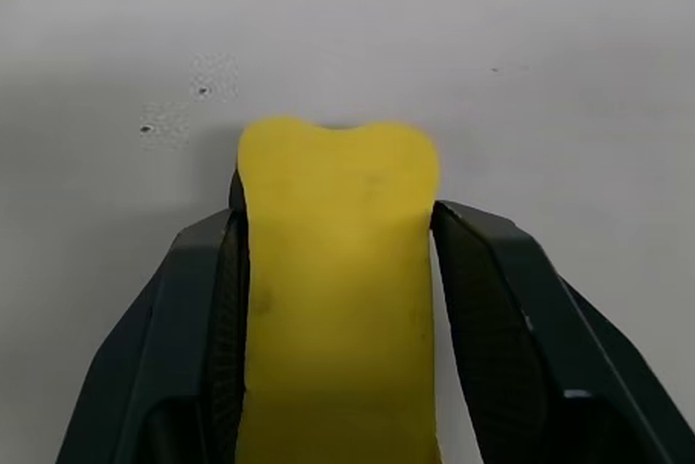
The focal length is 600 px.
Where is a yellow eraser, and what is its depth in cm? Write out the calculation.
Position in the image: (334, 313)
Endpoints: (247, 329), (432, 329)
Size in the image = 432 − 247 = 185 px
Real size ≈ 2.7 cm
Distance from the camera = focal length × real size / size in the image = 600 × 2.7 / 185 = 8.8 cm
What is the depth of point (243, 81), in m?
0.127
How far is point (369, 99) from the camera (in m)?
0.125
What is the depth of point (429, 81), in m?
0.127
